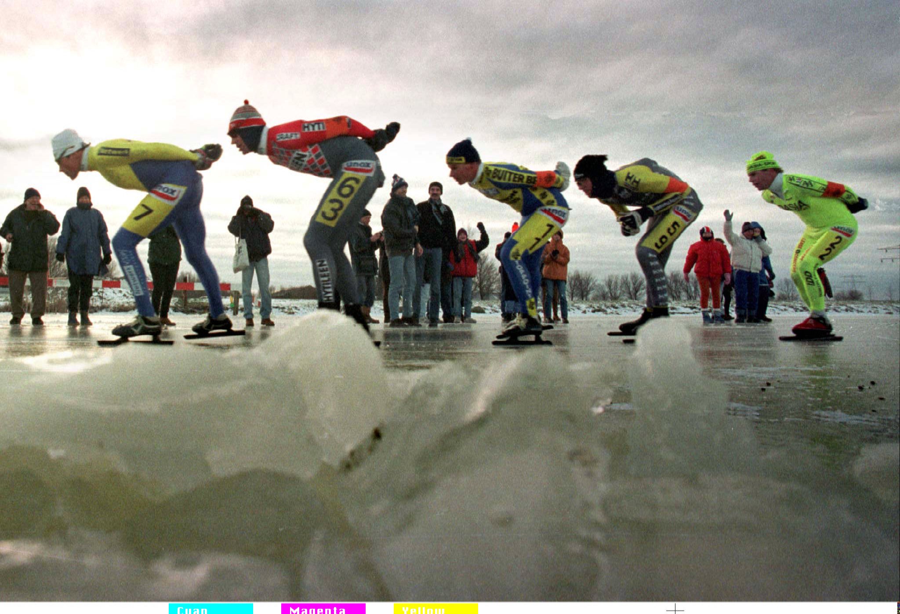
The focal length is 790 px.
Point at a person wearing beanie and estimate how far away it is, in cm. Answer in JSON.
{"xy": [341, 195], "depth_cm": 464.8}
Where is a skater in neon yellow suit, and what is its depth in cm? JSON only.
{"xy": [819, 228], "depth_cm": 507.4}
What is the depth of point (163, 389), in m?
2.966
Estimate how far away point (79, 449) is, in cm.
286.1
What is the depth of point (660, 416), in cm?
275.4
